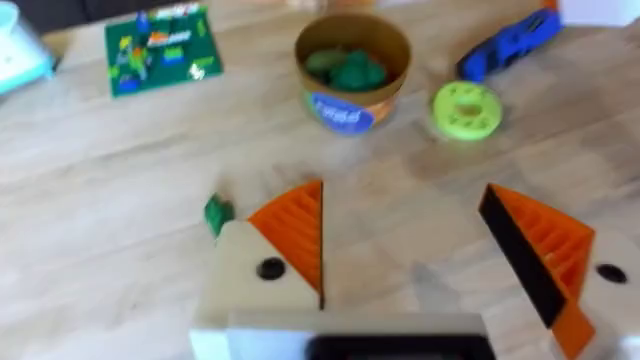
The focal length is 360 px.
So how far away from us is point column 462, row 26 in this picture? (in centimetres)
Somewhere near 60 centimetres.
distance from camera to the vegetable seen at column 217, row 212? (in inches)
Close to 17 inches.
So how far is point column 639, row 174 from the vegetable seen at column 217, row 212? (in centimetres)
53 centimetres
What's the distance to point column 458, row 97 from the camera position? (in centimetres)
I'd estimate 50 centimetres.
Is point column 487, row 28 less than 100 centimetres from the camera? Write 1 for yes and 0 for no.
1
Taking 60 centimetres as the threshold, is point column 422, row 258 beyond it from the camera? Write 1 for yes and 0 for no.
0
